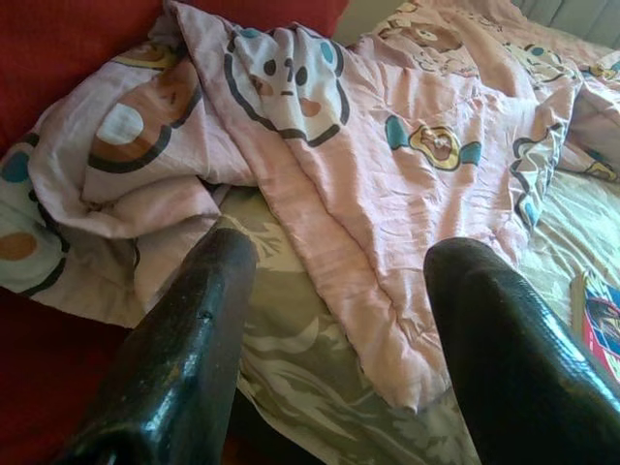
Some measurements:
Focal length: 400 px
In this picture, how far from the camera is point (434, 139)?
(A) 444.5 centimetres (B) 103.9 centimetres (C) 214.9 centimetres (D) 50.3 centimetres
D

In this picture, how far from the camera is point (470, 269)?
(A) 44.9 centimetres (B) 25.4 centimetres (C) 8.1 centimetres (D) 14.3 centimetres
C

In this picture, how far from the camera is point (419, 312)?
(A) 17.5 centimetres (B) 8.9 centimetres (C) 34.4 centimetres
C

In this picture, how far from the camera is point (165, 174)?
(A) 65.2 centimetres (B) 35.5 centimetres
B

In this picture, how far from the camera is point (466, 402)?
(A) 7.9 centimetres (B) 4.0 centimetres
A

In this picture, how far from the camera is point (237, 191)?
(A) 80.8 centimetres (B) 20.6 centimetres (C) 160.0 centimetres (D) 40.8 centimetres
D

